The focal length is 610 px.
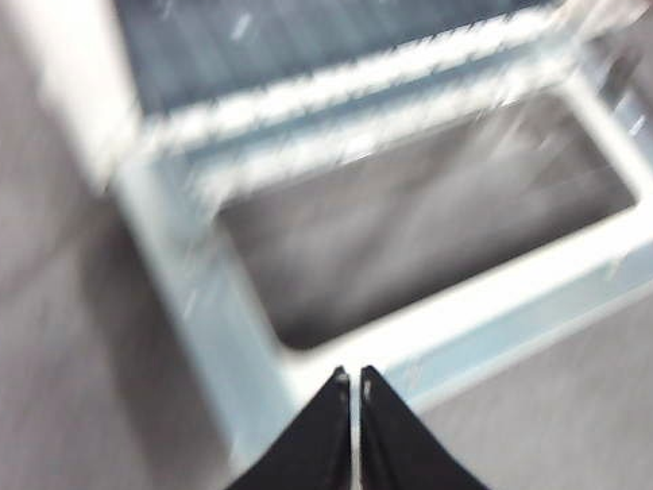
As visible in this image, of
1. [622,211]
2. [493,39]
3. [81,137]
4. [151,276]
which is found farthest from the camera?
[622,211]

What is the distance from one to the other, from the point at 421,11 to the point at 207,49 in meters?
0.14

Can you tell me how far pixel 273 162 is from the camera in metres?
0.36

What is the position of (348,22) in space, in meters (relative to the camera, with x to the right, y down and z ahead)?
(0.014, -0.140, 0.383)

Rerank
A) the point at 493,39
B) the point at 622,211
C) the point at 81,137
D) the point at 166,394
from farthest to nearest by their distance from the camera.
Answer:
the point at 622,211 > the point at 493,39 > the point at 166,394 > the point at 81,137

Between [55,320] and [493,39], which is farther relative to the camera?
[493,39]

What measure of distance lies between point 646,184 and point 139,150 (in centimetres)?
31.2

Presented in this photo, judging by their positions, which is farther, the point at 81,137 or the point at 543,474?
the point at 543,474

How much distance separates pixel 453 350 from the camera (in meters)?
0.29

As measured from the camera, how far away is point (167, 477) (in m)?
0.29

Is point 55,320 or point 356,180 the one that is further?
point 356,180

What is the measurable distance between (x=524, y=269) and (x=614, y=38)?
23.4 cm

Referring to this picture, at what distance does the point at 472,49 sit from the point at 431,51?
0.03 meters

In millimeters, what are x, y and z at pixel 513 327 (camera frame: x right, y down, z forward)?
(91, 40, 295)

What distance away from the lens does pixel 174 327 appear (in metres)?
0.31

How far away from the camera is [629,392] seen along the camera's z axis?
0.34 meters

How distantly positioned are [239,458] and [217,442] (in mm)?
48

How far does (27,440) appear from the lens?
0.28m

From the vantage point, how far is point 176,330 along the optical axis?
1.028ft

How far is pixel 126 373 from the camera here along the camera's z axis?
302 mm

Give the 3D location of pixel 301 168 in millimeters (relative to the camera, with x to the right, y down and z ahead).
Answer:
(-15, -45, 361)

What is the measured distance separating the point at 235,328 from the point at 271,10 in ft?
0.68

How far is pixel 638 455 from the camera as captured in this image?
12.65 inches
